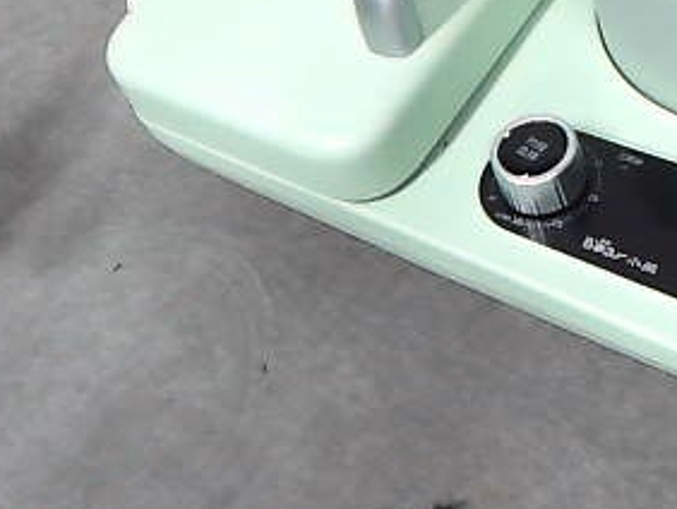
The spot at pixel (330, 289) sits 48.8cm from the camera.
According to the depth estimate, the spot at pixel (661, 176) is 38.9cm from the camera.
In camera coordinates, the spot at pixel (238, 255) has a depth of 51.9cm.
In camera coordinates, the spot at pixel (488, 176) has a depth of 41.5cm.
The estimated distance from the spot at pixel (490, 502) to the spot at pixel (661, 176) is 13.8cm.
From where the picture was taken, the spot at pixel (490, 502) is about 40.5cm away.
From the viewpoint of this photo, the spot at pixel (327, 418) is 45.1cm away.
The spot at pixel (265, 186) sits 47.7cm from the camera.
